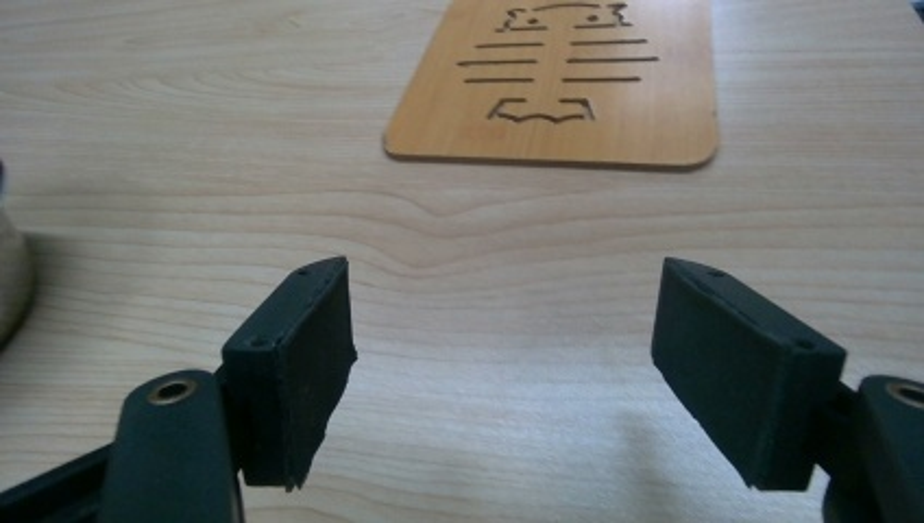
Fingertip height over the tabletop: 44 mm
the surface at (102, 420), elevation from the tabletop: 0 mm
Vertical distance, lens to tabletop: 138 mm
